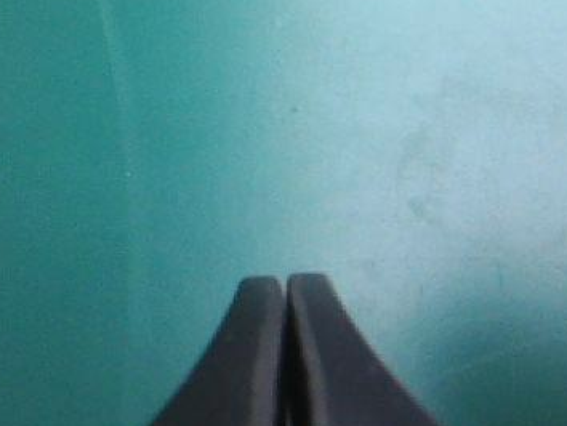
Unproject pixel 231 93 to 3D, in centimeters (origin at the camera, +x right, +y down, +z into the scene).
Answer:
(-2.3, -5.3, 34.9)

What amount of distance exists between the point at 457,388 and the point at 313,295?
0.227 m

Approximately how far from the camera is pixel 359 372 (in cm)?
9.0

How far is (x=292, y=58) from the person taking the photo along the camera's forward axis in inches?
13.93

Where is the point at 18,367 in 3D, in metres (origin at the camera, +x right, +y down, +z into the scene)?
(-0.103, 0.059, 0.317)

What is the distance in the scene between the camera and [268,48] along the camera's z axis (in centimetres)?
35.5

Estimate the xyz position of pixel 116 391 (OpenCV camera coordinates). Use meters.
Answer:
(-0.064, 0.068, 0.315)

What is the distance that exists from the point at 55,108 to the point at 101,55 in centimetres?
3.2

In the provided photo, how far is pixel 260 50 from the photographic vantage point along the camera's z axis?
355 millimetres

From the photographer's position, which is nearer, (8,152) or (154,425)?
(154,425)

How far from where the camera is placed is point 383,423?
0.262ft

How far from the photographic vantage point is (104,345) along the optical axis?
1.050ft

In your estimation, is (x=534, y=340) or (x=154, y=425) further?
(x=534, y=340)

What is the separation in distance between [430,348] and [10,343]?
0.165m

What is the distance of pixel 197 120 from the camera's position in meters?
0.346

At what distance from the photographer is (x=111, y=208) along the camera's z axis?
13.18 inches

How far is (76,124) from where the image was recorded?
34.5 centimetres

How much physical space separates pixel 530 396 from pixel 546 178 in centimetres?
9.0

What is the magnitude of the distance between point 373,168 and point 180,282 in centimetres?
9.5

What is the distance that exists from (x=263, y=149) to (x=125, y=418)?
0.396 ft

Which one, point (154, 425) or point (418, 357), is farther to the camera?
point (418, 357)
